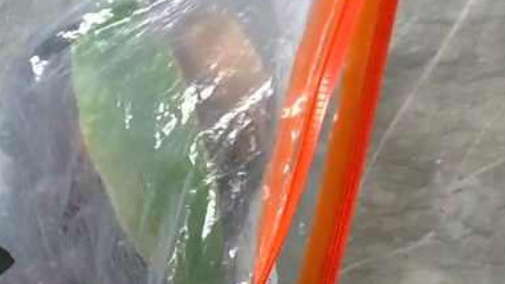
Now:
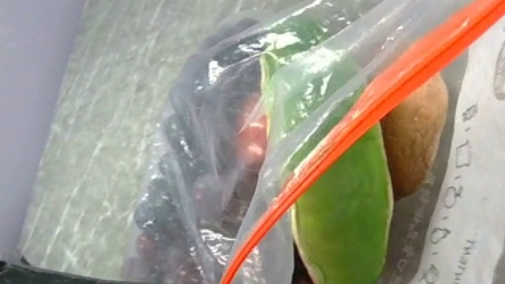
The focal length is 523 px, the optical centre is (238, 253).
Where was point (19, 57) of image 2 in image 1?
out of view
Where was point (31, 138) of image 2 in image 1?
out of view
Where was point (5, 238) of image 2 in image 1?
out of view
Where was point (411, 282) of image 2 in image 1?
moved
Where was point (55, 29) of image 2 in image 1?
out of view
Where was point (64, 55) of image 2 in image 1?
out of view
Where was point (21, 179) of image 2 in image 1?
out of view
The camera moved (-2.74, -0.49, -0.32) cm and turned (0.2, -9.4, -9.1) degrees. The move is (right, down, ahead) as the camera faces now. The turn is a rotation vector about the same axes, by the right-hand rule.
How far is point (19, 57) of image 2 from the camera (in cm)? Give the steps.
In image 1: out of view, so can't triangulate
Depth ≈ 69.7 cm
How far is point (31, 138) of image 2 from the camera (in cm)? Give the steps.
In image 1: out of view, so can't triangulate
Depth ≈ 73.6 cm
